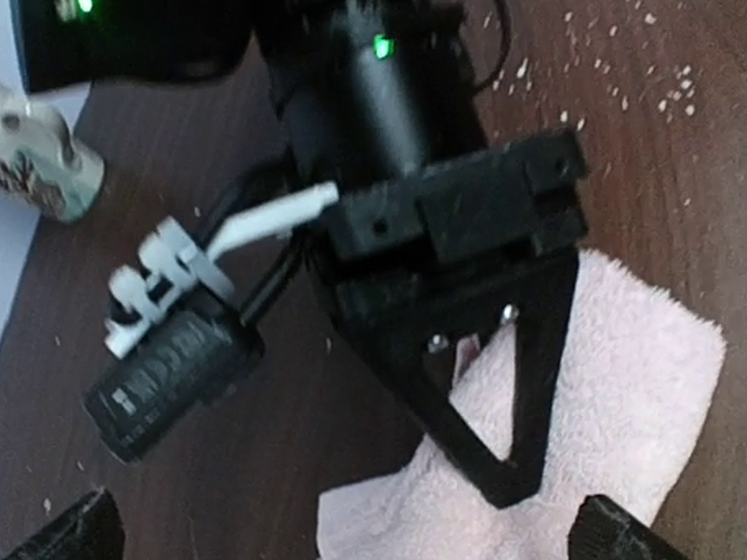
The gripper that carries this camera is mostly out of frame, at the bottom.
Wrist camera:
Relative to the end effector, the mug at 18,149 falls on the left.
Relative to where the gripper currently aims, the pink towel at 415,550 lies 2.4 cm right and 7.5 cm down.
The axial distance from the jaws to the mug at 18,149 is 34.0 cm.
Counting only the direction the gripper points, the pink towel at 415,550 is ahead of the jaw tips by 4.7 cm.
